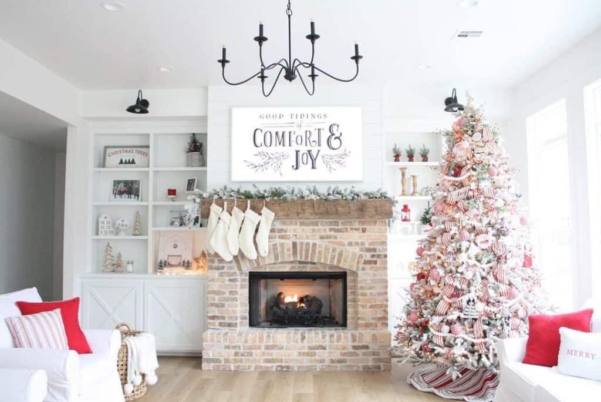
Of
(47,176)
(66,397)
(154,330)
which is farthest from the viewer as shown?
(47,176)

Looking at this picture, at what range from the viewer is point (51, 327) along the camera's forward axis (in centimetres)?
311

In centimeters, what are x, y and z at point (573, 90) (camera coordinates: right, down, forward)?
(224, -91, 399)

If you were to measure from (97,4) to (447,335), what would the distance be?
338 cm

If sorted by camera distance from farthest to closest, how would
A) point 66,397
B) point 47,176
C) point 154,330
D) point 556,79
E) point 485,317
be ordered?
point 47,176 > point 154,330 > point 556,79 > point 485,317 > point 66,397

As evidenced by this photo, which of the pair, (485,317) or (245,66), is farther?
(245,66)

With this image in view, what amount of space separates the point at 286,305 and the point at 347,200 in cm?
124

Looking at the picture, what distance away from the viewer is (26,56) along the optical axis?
4125 mm

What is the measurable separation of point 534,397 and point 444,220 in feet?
4.82

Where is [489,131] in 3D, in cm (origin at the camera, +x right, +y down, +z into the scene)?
(147, -54, 379)

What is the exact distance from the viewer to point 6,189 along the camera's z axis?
19.2 feet

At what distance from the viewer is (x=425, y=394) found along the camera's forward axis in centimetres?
382

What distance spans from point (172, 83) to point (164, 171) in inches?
41.9

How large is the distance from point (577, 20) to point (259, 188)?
301cm

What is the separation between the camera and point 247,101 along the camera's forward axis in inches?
195

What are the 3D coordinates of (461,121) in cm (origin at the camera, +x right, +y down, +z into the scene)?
(127, -63, 388)

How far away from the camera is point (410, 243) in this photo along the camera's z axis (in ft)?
18.0

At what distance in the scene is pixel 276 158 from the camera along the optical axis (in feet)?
16.0

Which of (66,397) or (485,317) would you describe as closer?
(66,397)

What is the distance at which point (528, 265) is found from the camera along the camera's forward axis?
147 inches

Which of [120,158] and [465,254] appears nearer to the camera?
[465,254]

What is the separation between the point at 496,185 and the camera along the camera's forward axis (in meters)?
3.74

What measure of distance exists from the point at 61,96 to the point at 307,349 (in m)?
3.40
